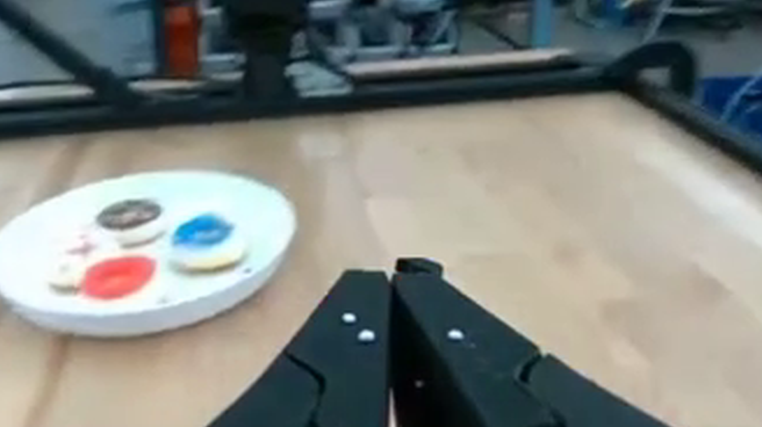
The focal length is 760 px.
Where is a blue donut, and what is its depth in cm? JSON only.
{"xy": [203, 233], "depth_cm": 48.1}
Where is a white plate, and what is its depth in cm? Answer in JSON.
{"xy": [182, 298], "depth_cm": 42.1}
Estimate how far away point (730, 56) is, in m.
3.07
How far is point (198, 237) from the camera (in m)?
0.47
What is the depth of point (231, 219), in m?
0.51
